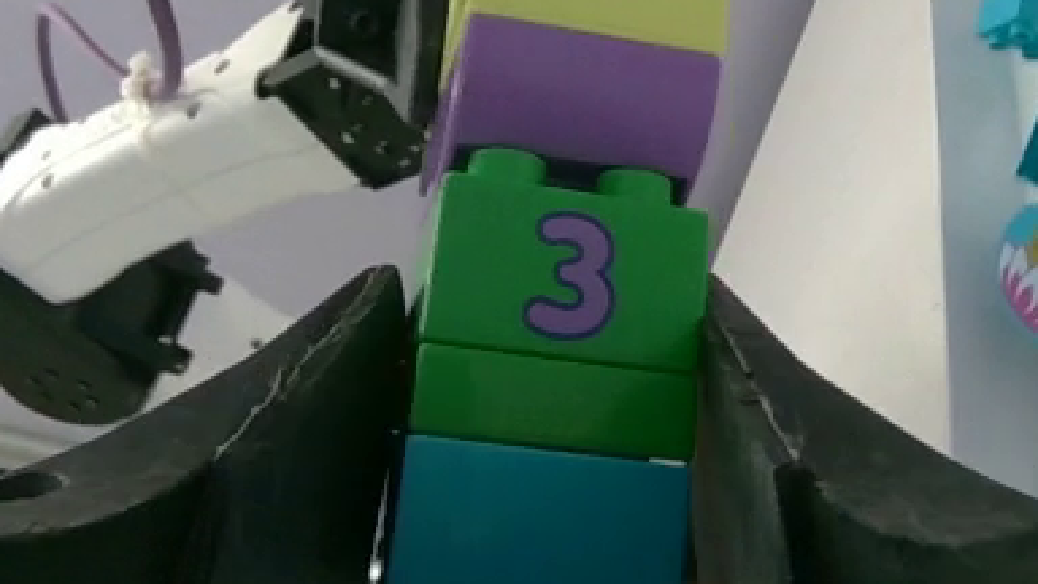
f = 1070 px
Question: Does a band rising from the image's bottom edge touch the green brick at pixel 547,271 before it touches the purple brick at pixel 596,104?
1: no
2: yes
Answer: 2

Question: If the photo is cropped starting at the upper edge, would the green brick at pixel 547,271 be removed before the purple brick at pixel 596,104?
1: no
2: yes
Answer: 1

